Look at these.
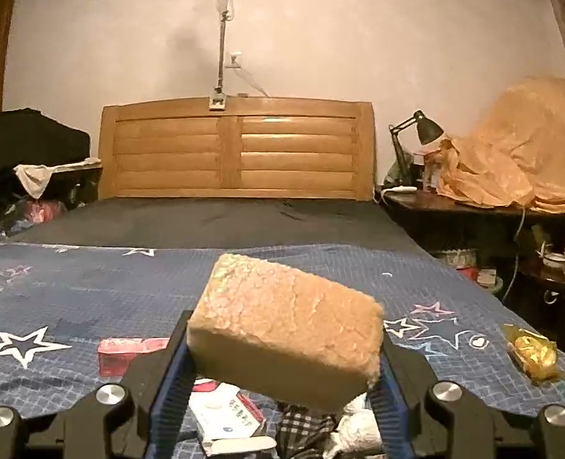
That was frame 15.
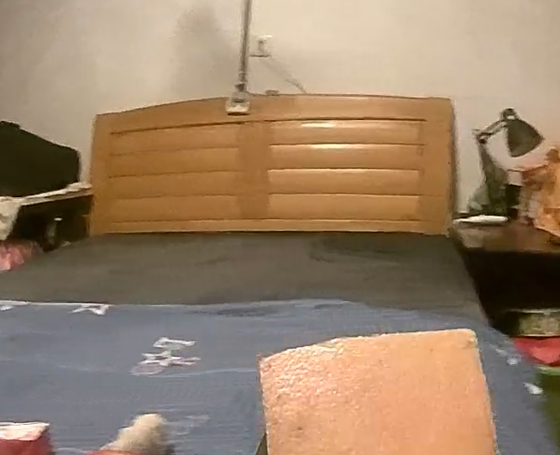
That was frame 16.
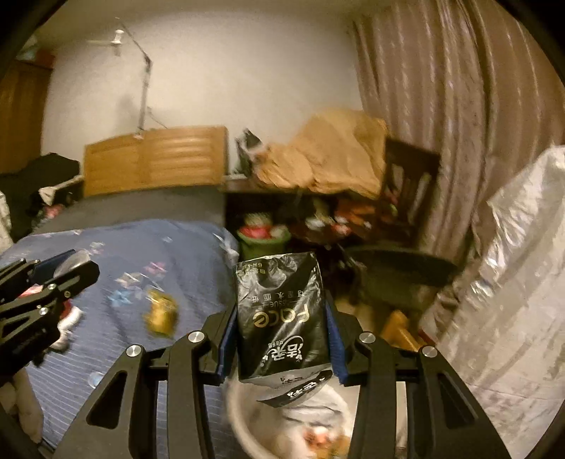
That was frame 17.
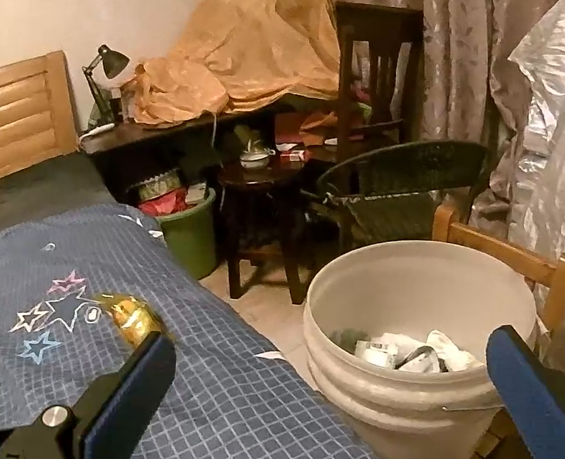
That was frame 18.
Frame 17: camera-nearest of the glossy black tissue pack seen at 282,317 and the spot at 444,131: The glossy black tissue pack seen at 282,317
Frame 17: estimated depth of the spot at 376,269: 70.5 centimetres
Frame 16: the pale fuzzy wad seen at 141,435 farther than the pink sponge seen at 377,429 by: 37.6 centimetres
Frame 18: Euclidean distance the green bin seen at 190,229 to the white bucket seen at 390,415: 113.5 centimetres
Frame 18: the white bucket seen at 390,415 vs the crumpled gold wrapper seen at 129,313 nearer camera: The white bucket
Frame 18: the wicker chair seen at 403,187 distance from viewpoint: 89.8 centimetres
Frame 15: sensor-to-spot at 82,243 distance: 113.4 centimetres
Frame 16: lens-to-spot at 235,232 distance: 198.4 centimetres
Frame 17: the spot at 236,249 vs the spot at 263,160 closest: The spot at 236,249
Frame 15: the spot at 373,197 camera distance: 194.5 centimetres
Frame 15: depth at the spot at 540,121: 145.4 centimetres
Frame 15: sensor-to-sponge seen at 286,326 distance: 9.5 centimetres
